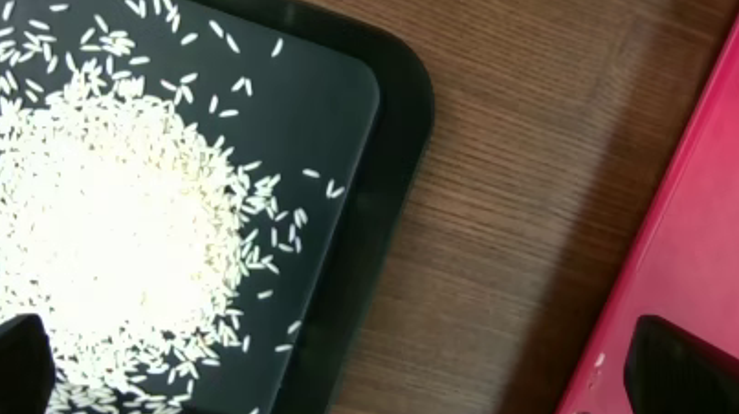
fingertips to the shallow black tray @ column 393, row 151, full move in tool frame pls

19 millimeters to the right; 28 millimeters down; 121 millimeters forward

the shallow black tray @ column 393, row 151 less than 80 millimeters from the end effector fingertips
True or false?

false

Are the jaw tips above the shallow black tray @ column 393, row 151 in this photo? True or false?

false

